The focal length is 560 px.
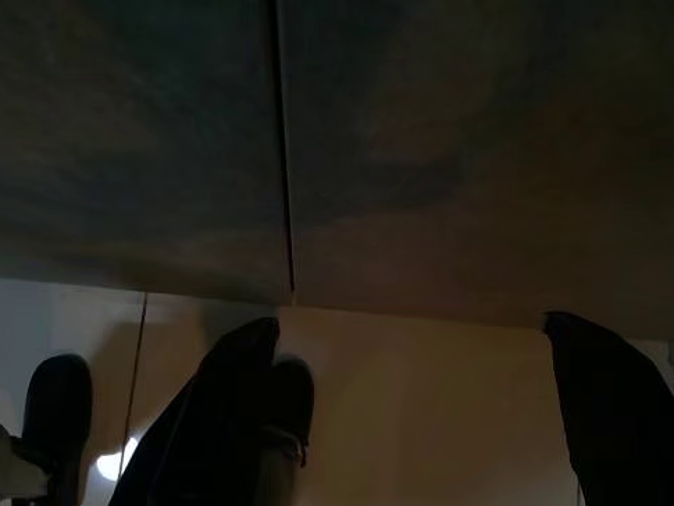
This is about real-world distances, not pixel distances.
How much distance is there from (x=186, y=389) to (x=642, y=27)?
10.1cm

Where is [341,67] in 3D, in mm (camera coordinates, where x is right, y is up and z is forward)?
(1, 40, 120)

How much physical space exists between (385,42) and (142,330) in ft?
2.048

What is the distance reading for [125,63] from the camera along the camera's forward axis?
0.129 metres

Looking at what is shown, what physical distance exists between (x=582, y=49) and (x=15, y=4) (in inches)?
4.31

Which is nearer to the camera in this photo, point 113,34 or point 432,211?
point 113,34

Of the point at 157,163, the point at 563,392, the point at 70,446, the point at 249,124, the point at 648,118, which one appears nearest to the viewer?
the point at 563,392

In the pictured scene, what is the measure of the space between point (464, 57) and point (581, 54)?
0.075 ft

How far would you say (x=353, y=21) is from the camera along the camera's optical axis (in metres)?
0.104

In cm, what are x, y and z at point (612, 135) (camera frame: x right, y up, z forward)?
(7.0, 3.0, 13.8)

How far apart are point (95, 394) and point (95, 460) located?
79 mm

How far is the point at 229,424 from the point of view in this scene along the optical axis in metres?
0.078

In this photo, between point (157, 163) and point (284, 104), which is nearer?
point (284, 104)

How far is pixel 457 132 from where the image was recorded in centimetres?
14.6

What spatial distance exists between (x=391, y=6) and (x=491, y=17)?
0.018m

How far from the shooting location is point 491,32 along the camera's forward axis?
0.103 m

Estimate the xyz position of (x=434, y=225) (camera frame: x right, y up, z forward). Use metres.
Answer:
(0.041, 0.011, 0.236)

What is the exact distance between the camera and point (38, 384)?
2.104 ft

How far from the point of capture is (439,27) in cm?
10.2

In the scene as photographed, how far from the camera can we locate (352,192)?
202 millimetres

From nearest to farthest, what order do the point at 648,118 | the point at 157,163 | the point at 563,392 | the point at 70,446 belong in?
the point at 563,392
the point at 648,118
the point at 157,163
the point at 70,446

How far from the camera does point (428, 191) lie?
7.57 inches

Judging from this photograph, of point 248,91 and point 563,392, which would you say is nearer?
point 563,392
